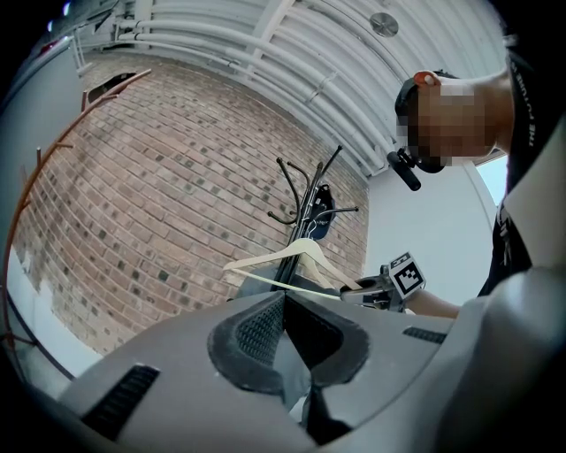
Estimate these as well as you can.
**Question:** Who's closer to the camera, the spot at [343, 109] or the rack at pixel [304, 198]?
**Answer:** rack at pixel [304, 198]

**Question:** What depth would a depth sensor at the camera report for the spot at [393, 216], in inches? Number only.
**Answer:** 43.2

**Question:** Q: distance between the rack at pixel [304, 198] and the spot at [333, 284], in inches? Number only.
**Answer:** 26.6

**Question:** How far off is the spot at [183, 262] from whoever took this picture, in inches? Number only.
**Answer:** 19.4

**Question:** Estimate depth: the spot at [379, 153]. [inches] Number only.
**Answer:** 46.5

